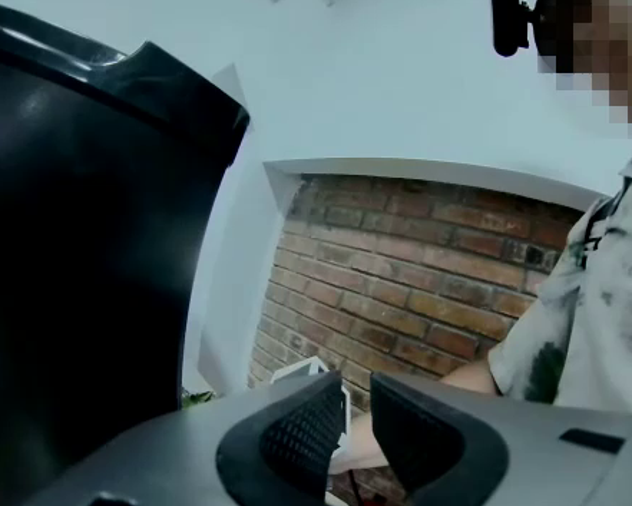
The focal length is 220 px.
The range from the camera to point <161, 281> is 9.8 centimeters.
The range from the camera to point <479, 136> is 30.2 centimeters.
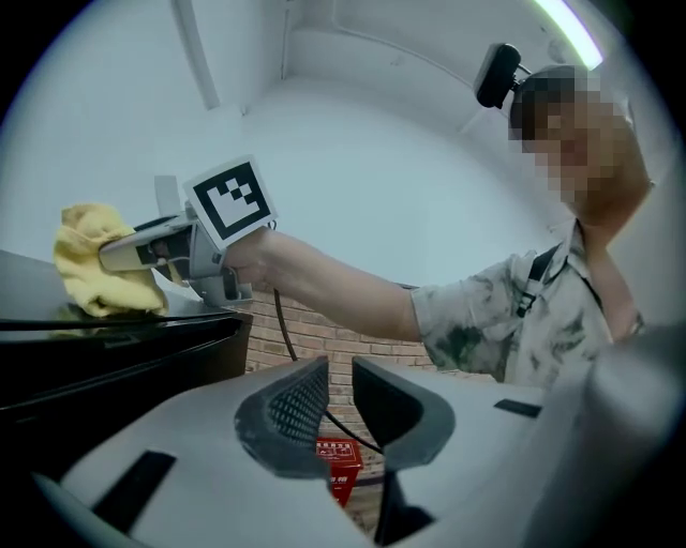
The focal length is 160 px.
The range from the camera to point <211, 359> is 16.2 centimeters.
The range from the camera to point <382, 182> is 78.7 centimeters.
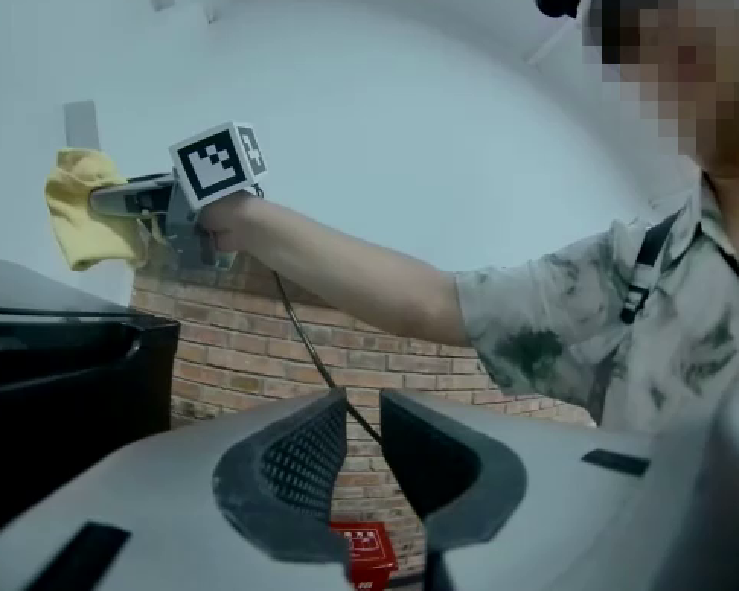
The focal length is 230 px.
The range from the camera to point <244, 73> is 49.6 centimeters.
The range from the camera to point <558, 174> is 84.5 centimeters.
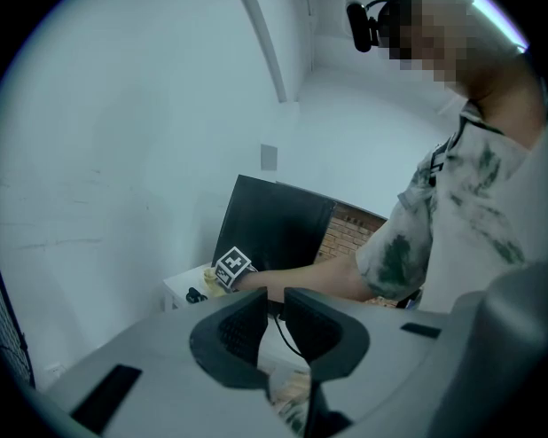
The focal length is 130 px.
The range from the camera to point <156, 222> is 43.5 centimeters.
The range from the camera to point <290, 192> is 43.6 centimeters.
